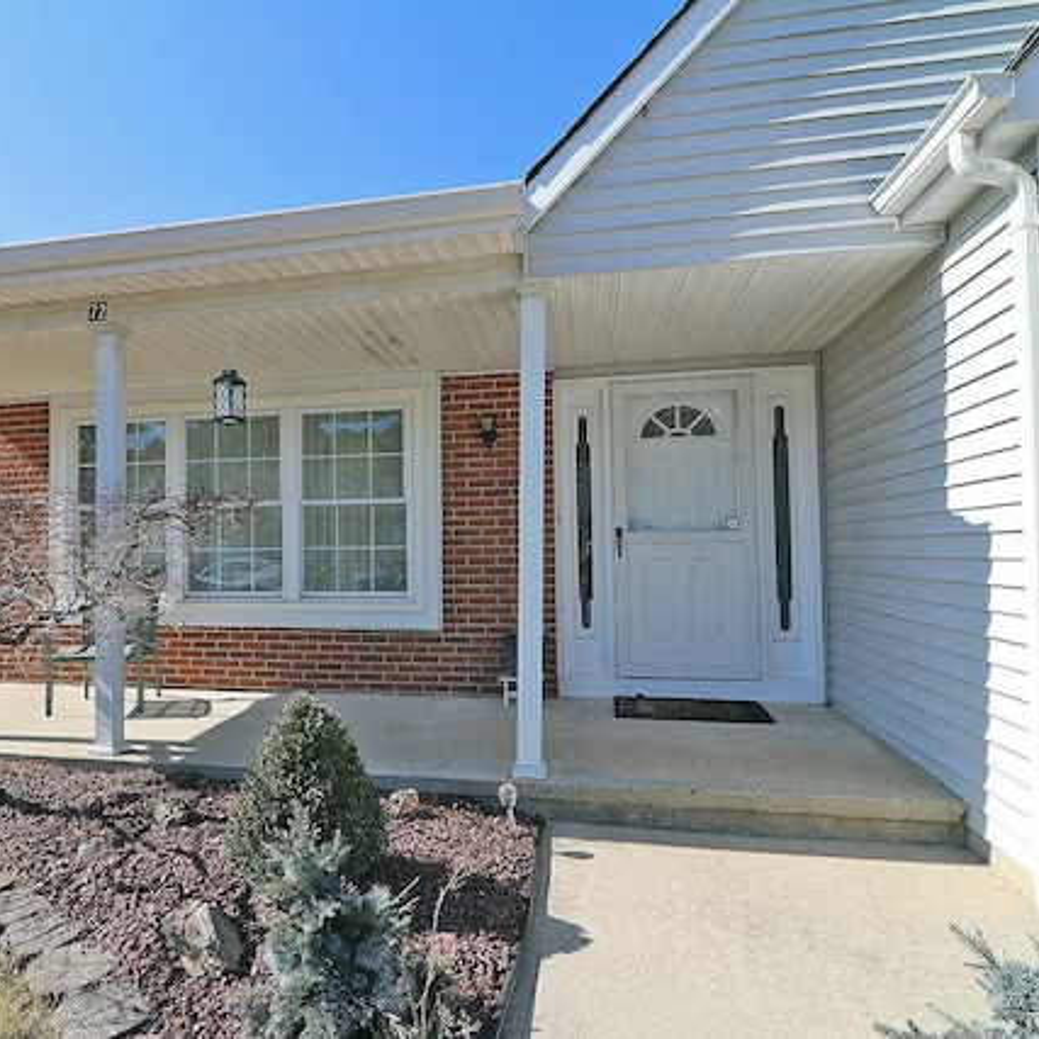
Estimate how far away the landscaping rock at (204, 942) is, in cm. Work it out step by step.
Edges: (185, 902), (230, 974)
Actual size ≈ 26.2 cm
Apparent size = √((230 - 185)² + (974 - 902)²) = 85 px
Focal length ≈ 710 px
Distance from the camera = focal length · actual size / apparent size = 710 · 26.2 / 85 = 218.8 cm
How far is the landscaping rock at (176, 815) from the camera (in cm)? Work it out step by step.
Edges: (153, 815), (198, 813)
Actual size ≈ 20.4 cm
Apparent size = √((198 - 153)² + (815 - 813)²) = 45 px
Distance from the camera = focal length · actual size / apparent size = 710 · 20.4 / 45 = 321.9 cm
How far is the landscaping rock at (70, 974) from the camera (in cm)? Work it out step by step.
Edges: (27, 986), (113, 955)
Actual size ≈ 28.0 cm
Apparent size = √((113 - 27)² + (986 - 955)²) = 91 px
Distance from the camera = focal length · actual size / apparent size = 710 · 28.0 / 91 = 218.5 cm
